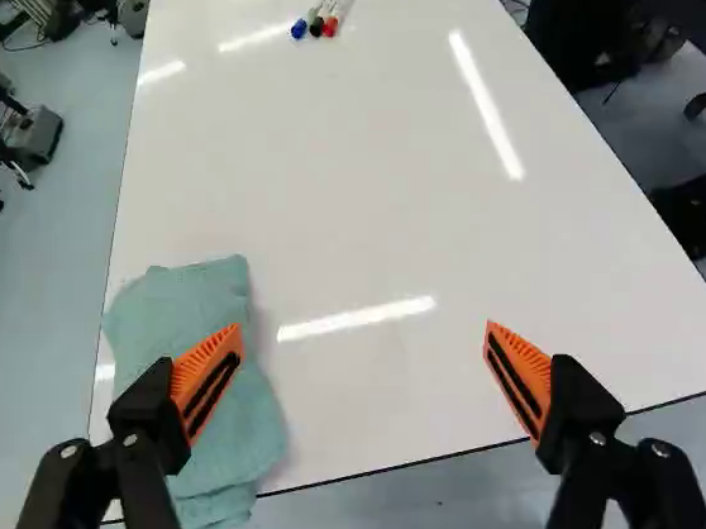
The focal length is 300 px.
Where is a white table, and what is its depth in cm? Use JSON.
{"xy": [387, 225], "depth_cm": 33.1}
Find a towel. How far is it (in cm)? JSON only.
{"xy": [211, 300], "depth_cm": 30.5}
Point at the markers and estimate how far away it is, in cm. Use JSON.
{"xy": [323, 10], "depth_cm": 48.2}
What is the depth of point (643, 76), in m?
1.252
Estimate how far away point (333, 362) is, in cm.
28.6
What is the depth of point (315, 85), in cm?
44.0
